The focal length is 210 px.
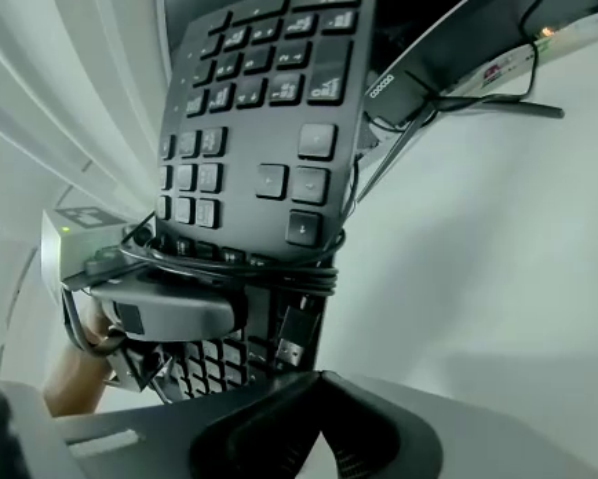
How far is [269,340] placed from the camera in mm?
117

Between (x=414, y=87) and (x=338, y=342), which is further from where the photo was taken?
(x=414, y=87)

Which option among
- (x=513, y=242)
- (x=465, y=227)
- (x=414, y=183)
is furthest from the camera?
(x=414, y=183)

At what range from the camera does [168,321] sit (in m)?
0.118

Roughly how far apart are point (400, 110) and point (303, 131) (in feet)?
1.172

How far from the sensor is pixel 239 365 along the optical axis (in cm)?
12.6

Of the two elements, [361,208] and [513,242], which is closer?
[513,242]

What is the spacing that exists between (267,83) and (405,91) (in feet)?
0.952

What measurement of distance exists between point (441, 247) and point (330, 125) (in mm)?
140

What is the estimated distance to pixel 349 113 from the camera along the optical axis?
9.7 centimetres

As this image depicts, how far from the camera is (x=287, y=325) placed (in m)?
0.112

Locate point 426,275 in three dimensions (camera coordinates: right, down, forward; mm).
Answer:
(111, 30, 158)

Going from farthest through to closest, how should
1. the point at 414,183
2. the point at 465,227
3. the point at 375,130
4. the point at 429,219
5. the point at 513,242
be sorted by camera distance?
the point at 375,130 > the point at 414,183 > the point at 429,219 > the point at 465,227 > the point at 513,242

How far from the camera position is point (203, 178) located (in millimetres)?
124

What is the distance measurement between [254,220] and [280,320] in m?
0.058

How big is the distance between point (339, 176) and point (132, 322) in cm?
16.4

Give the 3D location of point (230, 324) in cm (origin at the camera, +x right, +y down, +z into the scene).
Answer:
(-4.3, 5.1, 11.9)

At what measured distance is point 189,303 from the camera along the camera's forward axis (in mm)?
120

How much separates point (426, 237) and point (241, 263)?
0.564 feet

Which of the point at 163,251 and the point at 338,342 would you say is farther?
the point at 338,342

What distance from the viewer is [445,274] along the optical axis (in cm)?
14.0

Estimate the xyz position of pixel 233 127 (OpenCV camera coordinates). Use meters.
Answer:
(-0.039, -0.067, 0.116)

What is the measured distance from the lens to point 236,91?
115mm
